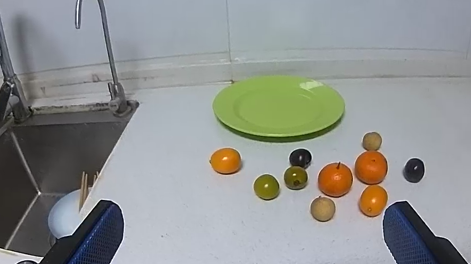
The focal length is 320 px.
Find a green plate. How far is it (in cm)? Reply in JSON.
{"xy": [266, 106], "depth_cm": 54.3}
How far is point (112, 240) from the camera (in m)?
0.09
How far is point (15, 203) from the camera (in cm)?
54.2
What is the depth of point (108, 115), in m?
0.58
